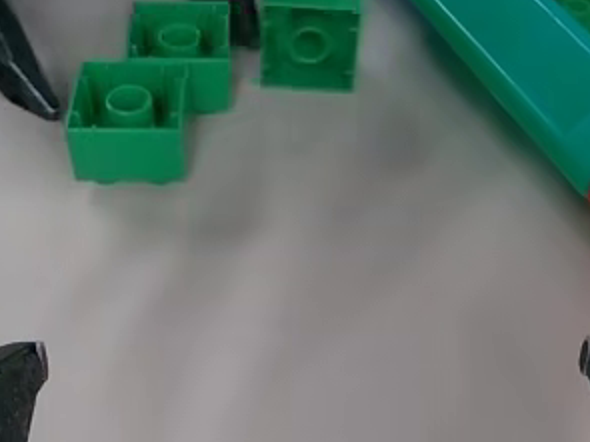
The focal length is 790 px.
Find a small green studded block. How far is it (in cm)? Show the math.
Position in the image: (313, 11)
Opposite edges: (263, 28), (359, 33)
Size in the image = √((359 - 263)² + (33 - 28)²) = 96 px
Physical size ≈ 3.1 cm
Depth = focal length · physical size / size in the image = 790 · 3.1 / 96 = 25.5 cm
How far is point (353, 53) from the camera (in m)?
0.26
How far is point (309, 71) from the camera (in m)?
0.27
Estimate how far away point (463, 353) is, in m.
0.21
